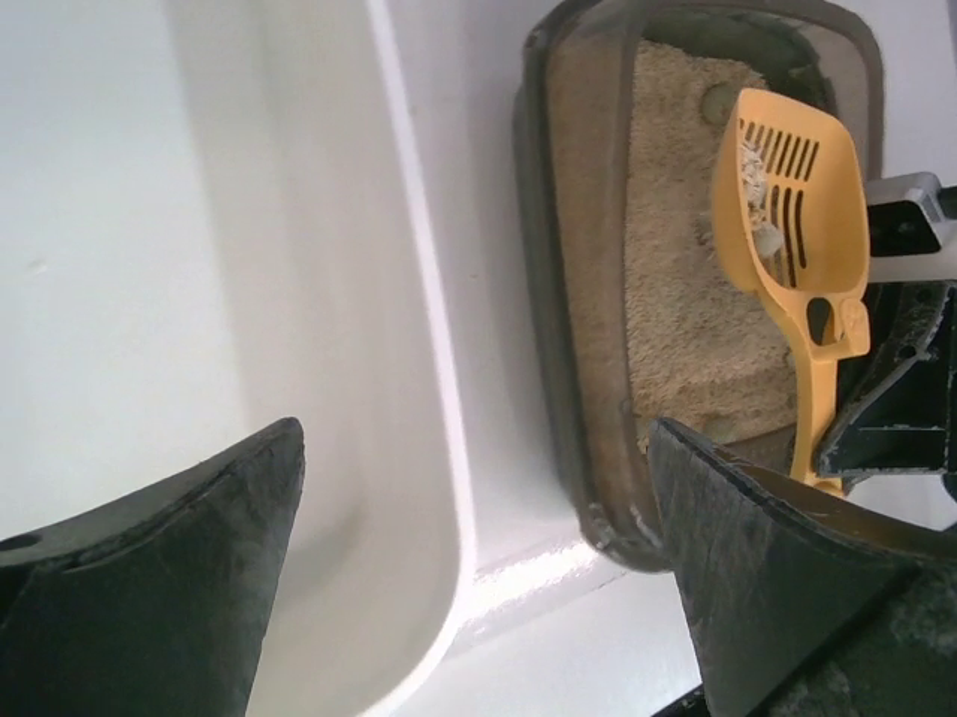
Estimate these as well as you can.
**fingers to the yellow scoop how far
Give it in centimetres. Format: JSON**
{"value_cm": 26.1}

**In this image, how far are the gripper's fingertips from the litter box at <812, 51>, in centimetres? Format: JSON**
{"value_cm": 41.6}

